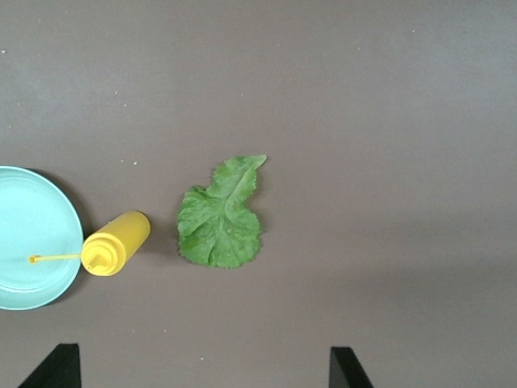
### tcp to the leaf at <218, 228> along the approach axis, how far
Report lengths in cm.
Roughly 41.3 cm.

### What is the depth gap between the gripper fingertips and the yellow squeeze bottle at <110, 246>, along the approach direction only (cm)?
Roughly 27.7 cm.

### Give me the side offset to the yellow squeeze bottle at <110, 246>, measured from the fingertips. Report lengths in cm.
Left 11.8 cm.

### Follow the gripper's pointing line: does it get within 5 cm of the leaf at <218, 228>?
Yes.

